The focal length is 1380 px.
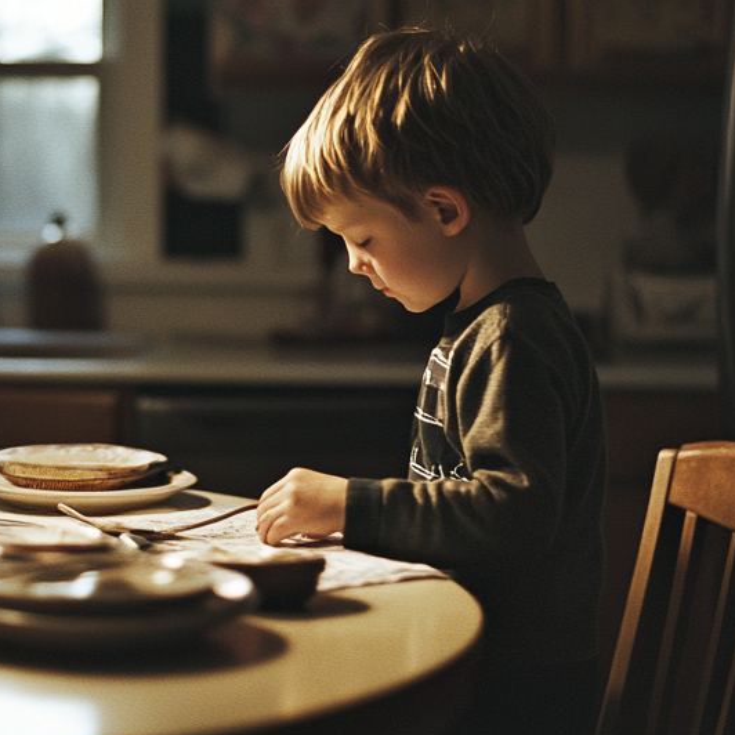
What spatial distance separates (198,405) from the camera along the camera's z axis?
2.57 meters

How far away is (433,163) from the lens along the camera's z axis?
124cm

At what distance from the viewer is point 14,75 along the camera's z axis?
3317mm

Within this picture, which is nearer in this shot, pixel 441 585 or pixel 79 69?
pixel 441 585

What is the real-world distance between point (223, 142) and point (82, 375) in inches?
34.7

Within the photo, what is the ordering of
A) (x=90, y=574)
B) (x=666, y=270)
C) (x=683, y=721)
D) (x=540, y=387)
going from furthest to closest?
(x=666, y=270), (x=683, y=721), (x=540, y=387), (x=90, y=574)

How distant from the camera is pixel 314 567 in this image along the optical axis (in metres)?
1.01

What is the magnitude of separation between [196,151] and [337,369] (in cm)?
88

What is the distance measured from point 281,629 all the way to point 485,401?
0.30 meters

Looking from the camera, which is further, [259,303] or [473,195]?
[259,303]

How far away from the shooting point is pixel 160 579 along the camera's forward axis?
94 cm

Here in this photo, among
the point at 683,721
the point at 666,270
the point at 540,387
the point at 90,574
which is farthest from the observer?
the point at 666,270

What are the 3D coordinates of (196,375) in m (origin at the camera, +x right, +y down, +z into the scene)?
(-0.32, 0.01, 2.59)

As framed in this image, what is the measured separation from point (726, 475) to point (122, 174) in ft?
7.58

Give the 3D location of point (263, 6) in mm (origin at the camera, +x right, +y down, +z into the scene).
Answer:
(-221, -773, 2912)

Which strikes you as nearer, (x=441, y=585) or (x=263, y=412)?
(x=441, y=585)

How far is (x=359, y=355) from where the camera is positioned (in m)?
2.85

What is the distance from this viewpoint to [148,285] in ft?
10.8

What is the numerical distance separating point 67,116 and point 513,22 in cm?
114

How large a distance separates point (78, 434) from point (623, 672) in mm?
1481

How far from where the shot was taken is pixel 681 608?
129 cm

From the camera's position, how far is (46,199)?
338 cm

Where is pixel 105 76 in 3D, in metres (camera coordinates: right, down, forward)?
(-0.64, -0.72, 3.33)
